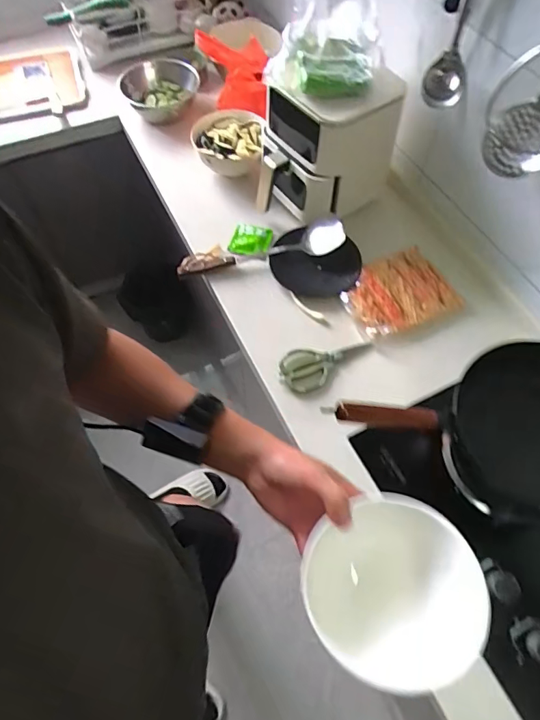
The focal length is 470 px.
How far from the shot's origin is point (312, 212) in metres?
1.13

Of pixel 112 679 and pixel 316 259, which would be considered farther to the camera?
pixel 316 259

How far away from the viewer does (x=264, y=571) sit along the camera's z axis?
1544 mm

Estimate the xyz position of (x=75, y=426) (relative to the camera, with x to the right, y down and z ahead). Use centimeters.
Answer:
(-13.0, 4.5, 31.5)

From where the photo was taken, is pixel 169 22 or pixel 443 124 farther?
pixel 169 22

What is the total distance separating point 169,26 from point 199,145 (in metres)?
0.77

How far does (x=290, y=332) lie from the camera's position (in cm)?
101.6

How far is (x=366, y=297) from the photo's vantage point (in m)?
1.04

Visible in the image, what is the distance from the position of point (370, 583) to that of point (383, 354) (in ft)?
1.98

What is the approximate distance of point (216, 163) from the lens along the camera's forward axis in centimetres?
124.9

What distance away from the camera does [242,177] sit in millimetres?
1242

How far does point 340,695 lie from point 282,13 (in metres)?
2.11

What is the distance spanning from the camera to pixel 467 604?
0.41 m

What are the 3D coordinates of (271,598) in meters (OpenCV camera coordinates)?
(0.003, 0.766, 1.508)

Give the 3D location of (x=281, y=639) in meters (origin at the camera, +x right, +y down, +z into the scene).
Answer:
(0.035, 0.864, 1.452)

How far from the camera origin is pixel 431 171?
1.08m

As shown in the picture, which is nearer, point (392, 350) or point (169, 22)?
point (392, 350)

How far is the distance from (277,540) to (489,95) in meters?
1.35

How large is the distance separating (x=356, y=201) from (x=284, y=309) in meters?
0.36

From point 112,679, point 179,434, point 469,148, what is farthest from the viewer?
point 469,148

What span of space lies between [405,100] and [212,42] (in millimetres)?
661

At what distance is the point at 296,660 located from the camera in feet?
4.66

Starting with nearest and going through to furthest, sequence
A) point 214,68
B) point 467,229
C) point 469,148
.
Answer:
point 469,148, point 467,229, point 214,68
